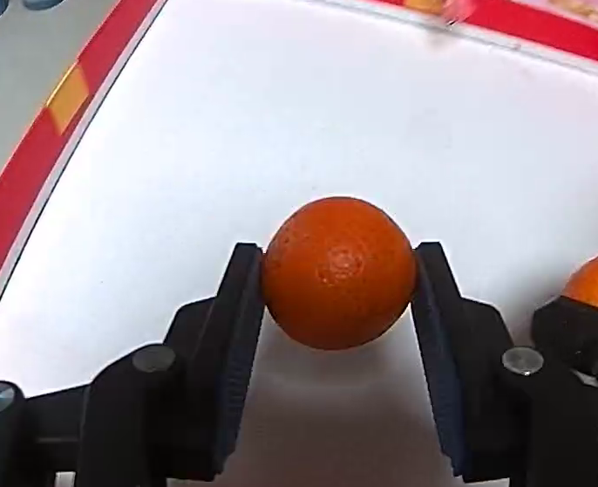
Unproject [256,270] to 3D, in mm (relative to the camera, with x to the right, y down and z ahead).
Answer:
(-9, 6, 115)

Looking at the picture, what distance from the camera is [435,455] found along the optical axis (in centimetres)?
15.8

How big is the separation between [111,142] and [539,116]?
19.9 cm

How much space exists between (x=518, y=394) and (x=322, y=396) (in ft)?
0.320

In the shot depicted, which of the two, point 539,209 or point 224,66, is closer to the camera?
point 539,209

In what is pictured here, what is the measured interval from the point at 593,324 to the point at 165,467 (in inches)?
4.04

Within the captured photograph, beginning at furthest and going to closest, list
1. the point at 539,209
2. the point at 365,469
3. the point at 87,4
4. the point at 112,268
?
the point at 87,4 > the point at 539,209 > the point at 112,268 > the point at 365,469

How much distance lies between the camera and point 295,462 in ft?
0.511

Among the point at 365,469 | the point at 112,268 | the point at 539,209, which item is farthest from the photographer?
the point at 539,209

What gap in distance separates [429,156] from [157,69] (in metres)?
0.127

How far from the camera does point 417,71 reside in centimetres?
24.5

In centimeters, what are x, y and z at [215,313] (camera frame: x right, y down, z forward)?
(-1.5, 1.3, 9.8)

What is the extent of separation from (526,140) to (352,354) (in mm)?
134

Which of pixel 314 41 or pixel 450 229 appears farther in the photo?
pixel 314 41

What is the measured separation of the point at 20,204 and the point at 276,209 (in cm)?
9.5

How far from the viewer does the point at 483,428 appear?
7.4cm

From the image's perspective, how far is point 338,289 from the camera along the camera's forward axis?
0.106 metres

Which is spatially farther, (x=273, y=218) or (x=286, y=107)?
(x=286, y=107)

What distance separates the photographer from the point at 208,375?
84 millimetres

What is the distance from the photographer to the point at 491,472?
73mm

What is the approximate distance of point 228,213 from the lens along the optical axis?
196 mm

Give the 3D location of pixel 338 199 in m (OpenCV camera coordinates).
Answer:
(0.009, -0.010, 0.117)

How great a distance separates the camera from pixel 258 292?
113mm
